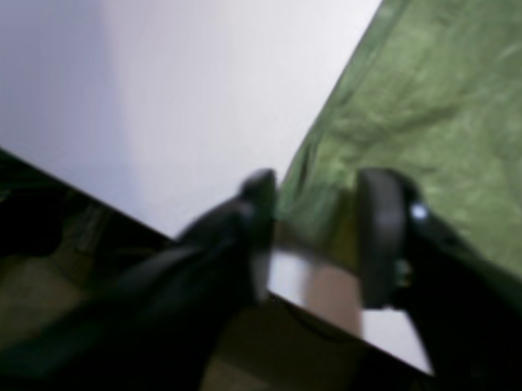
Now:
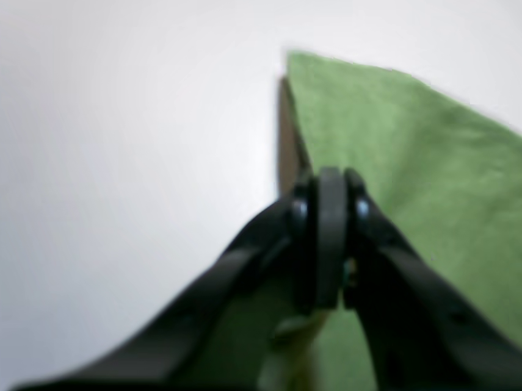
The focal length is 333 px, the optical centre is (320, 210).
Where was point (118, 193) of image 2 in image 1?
out of view
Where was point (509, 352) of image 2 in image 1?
on the gripper
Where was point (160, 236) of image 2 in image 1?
out of view
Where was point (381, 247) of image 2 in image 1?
on the gripper
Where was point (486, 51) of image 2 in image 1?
out of view
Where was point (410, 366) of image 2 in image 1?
on the gripper
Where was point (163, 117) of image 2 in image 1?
out of view
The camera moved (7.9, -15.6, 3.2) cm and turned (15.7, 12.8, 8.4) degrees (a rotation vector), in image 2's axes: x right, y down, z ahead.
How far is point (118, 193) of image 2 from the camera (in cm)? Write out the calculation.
Same point in image 1: out of view, so can't triangulate
Depth ~ 14.9 cm
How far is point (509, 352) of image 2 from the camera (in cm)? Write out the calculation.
Same point in image 1: it moves with the camera, so can't triangulate
Depth ~ 5.6 cm
